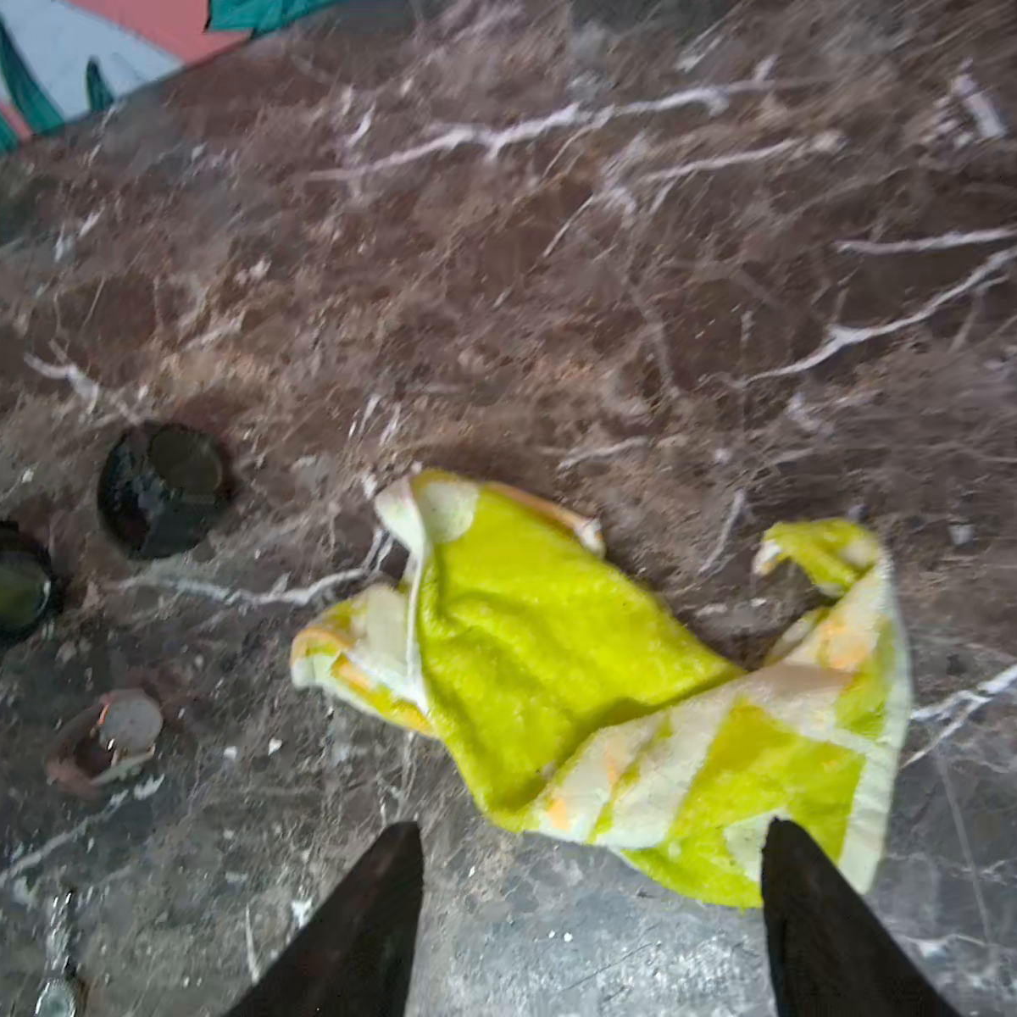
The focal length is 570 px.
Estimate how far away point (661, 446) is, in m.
0.30
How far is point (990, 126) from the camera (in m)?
0.28
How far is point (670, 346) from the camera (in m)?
0.30
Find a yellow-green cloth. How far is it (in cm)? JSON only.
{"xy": [613, 739], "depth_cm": 25.5}
